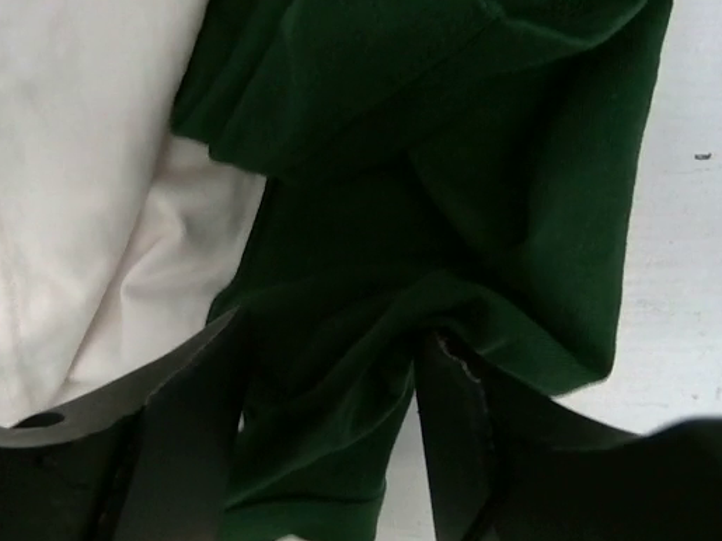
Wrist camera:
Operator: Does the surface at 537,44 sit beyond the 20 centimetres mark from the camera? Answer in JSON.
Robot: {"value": false}
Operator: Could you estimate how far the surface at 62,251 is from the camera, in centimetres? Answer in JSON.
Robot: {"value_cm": 15.3}
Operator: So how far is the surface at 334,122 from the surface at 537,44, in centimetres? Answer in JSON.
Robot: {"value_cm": 4.8}
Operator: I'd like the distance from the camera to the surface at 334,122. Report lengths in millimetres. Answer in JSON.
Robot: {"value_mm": 130}
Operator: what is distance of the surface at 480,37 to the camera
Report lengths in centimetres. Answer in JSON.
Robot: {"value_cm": 11.0}
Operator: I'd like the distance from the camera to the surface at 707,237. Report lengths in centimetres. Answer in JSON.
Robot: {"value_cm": 17.7}
